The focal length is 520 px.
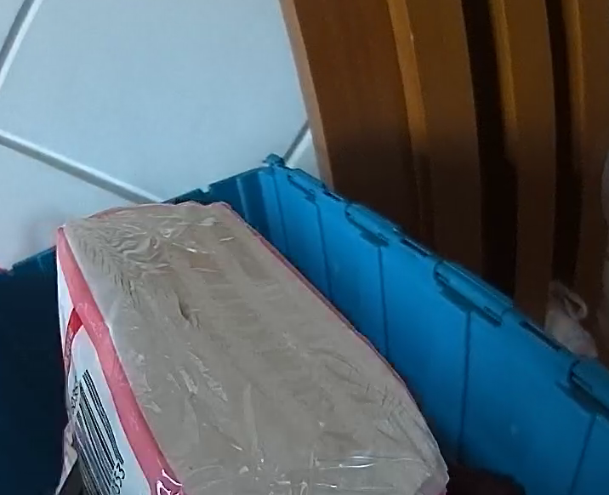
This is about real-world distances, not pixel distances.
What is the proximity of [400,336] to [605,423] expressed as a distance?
0.196m

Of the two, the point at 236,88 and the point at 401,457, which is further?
the point at 236,88

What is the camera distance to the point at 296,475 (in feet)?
0.229

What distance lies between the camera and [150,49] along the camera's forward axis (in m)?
0.646

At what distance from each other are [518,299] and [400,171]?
303mm

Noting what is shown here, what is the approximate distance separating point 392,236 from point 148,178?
1.481 ft

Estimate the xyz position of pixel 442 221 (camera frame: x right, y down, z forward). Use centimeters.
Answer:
(19.0, -3.9, 70.7)

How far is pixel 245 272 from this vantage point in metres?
0.105

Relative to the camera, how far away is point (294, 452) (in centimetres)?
7.3

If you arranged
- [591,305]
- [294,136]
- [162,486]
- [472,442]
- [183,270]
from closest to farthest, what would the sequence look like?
[162,486] < [183,270] < [472,442] < [294,136] < [591,305]

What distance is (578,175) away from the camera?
754 mm

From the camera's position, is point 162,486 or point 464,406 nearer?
point 162,486

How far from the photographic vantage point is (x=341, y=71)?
62.3cm

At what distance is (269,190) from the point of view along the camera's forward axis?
0.574 metres

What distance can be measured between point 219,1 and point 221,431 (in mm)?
684

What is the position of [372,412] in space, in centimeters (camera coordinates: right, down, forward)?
(1.2, 2.7, 8.3)

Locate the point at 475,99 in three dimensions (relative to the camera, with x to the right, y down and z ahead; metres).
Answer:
(0.237, -0.207, 0.675)

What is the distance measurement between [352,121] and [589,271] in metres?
0.519

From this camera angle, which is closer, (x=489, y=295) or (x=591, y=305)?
(x=489, y=295)

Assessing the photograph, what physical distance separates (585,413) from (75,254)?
0.773ft

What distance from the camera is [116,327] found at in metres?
0.083

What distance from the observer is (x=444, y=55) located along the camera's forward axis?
606mm

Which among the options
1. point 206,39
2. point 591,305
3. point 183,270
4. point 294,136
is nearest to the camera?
point 183,270
